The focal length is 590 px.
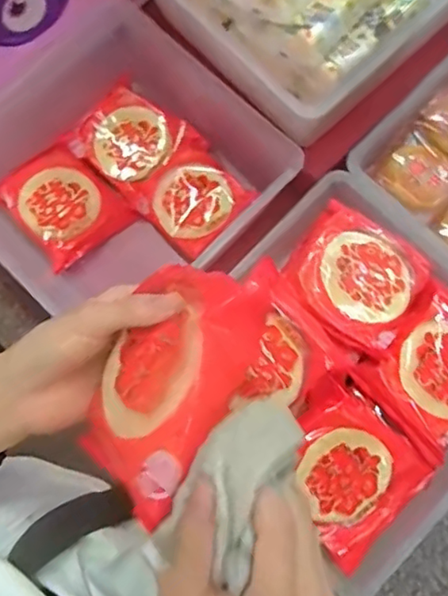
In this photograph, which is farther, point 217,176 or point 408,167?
point 217,176

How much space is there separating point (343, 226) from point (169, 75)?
34.4 cm

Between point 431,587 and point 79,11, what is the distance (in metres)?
1.335

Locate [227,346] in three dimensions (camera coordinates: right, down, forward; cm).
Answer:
(0.3, 2.5, 31.1)

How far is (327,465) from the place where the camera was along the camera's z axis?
1.802 ft

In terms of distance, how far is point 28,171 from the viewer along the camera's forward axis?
74.2 centimetres

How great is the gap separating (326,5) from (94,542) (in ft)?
1.492

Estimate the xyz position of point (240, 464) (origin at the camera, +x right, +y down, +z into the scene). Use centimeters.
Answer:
(0.8, 7.6, 27.5)

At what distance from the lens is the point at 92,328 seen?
1.189 ft

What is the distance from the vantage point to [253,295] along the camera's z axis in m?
0.313

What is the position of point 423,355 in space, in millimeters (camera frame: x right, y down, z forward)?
(192, 55, 562)

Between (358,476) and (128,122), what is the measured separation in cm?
50.4

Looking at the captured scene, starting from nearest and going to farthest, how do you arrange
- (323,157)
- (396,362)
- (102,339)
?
(102,339)
(396,362)
(323,157)

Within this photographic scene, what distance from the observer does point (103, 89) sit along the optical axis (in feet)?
2.417

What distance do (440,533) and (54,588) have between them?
1.176 m

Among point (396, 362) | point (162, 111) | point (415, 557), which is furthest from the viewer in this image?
point (415, 557)

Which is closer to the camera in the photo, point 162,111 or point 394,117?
point 394,117

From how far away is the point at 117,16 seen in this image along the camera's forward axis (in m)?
0.687

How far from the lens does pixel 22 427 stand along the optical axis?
379mm

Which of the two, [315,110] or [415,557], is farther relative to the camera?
[415,557]

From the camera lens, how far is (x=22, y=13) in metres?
0.602

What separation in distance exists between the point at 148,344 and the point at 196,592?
133mm

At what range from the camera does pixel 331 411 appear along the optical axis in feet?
1.767
